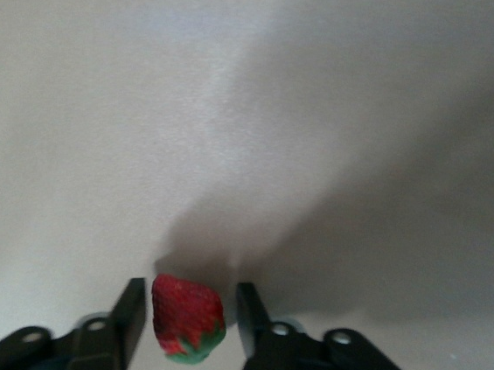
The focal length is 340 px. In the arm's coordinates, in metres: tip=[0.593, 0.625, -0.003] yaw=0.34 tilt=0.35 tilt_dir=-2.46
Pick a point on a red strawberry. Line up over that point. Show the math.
Red strawberry: pixel (189, 322)
Where the gripper would land: (195, 297)
Error right in the picture ≈ 0.009 m
Error up in the picture ≈ 0.006 m (as if seen from straight overhead; perspective puts the point's pixel below the landing spot)
Picture right, in the arm's axes = (cos(yaw), sin(yaw)) = (cos(0.34), sin(0.34)) = (0.943, 0.333)
Picture up, in the arm's axes = (-sin(yaw), cos(yaw)) = (-0.333, 0.943)
Move = error right × picture right + error up × picture up = 0.009 × (0.943, 0.333) + 0.006 × (-0.333, 0.943) = (0.006, 0.009) m
Goal = tip + move = (0.593, 0.625) + (0.006, 0.009) = (0.599, 0.634) m
Distance to move = √(0.006² + 0.009²) = 0.011 m
Already lined up (within 0.02 m)? 0.011 < 0.02, so yes
